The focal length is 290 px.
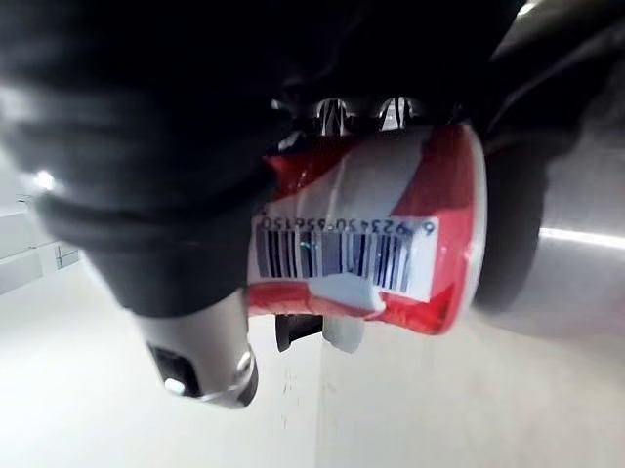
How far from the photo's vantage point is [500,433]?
13.1 centimetres

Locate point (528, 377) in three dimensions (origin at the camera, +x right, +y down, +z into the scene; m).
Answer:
(0.086, 0.051, 0.114)

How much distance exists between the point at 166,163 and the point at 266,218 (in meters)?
0.037

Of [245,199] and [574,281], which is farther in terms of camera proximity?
[574,281]

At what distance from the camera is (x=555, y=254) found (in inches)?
3.81

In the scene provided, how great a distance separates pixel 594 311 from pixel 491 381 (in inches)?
2.43

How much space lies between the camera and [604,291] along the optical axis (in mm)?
85

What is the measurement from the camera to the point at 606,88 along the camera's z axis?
0.272 ft

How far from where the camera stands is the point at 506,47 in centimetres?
9.4

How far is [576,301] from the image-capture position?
0.093 metres

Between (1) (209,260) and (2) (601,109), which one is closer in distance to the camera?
(1) (209,260)

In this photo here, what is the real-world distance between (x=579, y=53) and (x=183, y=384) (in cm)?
14.8

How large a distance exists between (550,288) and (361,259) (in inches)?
2.81

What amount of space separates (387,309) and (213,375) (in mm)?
51

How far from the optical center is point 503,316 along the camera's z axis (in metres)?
0.122

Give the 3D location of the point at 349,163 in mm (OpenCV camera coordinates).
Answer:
(12, -23, 83)

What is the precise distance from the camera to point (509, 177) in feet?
0.359

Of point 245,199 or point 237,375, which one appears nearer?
point 245,199

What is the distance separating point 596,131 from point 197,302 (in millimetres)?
122

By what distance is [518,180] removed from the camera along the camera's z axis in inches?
4.18

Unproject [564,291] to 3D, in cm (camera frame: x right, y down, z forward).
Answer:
(8.4, 1.5, 9.6)
